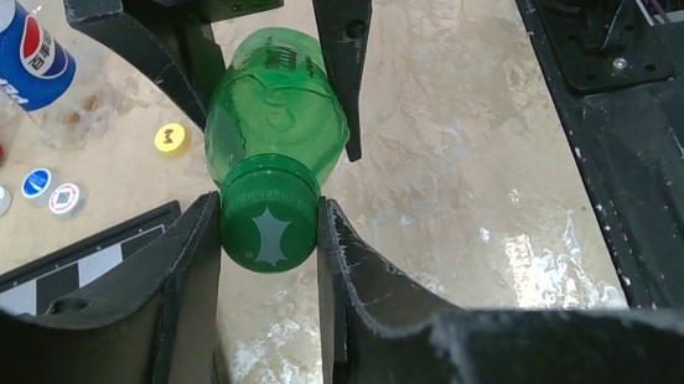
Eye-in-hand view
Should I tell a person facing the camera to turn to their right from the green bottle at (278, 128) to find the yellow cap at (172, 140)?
yes

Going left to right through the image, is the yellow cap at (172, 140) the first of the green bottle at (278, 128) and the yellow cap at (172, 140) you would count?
yes

